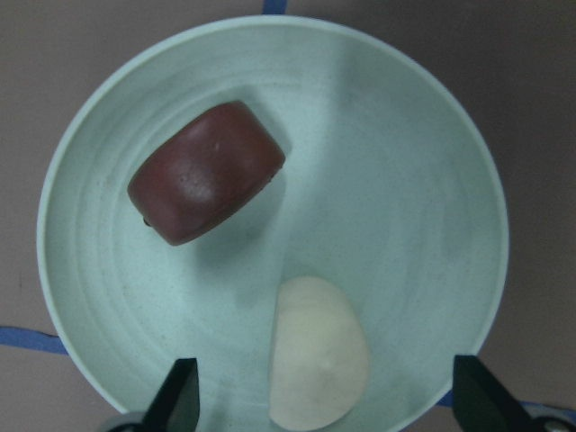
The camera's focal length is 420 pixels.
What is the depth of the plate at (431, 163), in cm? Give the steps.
Real size ≈ 19.5 cm
Edge pixels: (37, 224), (508, 224)
Apparent size = 508 - 37 = 471 px
Distance = focal length · real size / apparent size = 420 · 19.5 / 471 = 17.4 cm
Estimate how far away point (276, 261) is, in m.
0.202
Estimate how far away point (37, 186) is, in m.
0.193
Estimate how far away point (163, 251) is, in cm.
19.8
